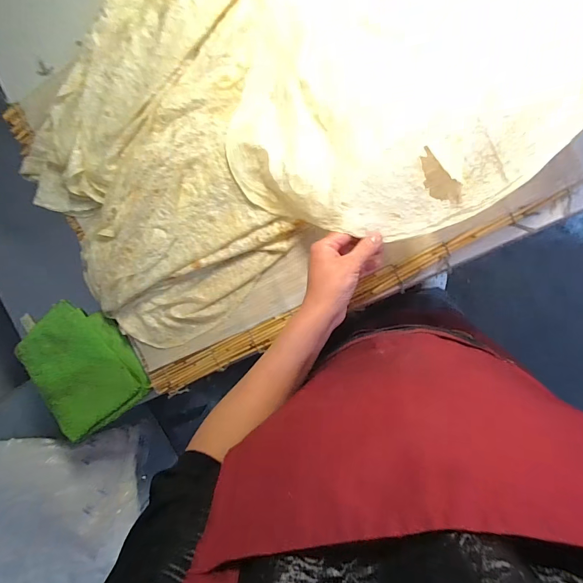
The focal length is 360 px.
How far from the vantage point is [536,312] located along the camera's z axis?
51.3 cm

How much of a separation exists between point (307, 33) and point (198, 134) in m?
0.197

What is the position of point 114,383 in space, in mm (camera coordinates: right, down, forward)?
(-326, 170, 657)

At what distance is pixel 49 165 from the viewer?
1.922 feet

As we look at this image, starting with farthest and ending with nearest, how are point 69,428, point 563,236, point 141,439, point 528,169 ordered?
1. point 141,439
2. point 69,428
3. point 563,236
4. point 528,169

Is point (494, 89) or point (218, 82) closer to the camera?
point (494, 89)

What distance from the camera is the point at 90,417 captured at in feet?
2.173

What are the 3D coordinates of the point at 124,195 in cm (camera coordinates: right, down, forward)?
(-26.2, -15.0, 56.2)

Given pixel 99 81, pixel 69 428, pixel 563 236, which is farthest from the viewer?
pixel 69 428

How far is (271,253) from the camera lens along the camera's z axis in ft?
1.796

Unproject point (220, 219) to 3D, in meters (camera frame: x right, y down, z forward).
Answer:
(-0.107, -0.107, 0.539)

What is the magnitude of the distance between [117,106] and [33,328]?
0.432 m

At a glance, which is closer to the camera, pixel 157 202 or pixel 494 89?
pixel 494 89

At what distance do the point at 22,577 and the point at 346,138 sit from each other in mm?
1172

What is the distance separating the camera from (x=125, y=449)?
2.861 ft

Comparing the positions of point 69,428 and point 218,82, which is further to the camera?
point 69,428

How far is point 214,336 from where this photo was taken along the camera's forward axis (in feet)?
1.942

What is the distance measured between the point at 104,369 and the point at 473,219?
66.6cm

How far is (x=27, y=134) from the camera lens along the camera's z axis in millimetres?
617

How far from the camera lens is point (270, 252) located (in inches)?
21.54

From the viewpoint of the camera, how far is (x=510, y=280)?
52.7 cm

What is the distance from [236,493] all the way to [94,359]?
522mm

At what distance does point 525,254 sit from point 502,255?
2.8cm
